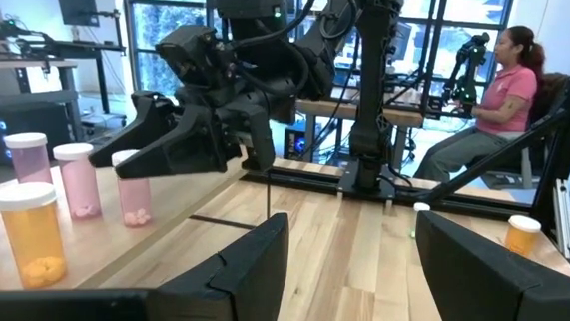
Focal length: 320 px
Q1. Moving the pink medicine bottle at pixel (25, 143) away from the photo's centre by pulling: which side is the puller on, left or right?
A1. Left.

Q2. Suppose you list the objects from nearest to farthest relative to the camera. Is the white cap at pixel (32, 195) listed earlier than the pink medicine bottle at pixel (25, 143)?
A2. Yes.

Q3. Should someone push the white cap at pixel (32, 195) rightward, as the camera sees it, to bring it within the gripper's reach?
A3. Yes.

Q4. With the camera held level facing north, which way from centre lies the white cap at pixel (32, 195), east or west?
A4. West.

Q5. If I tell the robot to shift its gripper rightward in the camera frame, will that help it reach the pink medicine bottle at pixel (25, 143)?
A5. No.

